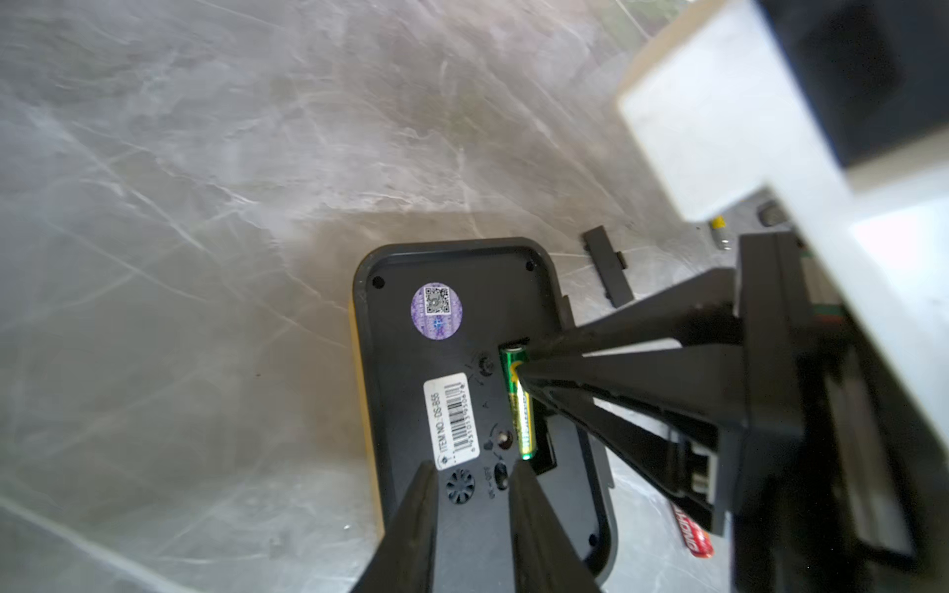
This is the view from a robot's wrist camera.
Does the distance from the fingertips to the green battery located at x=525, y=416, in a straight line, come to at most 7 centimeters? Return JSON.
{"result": true}
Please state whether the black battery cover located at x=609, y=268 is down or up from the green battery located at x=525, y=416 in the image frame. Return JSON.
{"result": "up"}
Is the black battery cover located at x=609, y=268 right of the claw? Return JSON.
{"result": true}
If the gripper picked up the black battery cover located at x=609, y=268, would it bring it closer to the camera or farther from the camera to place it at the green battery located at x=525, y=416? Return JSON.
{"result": "closer"}
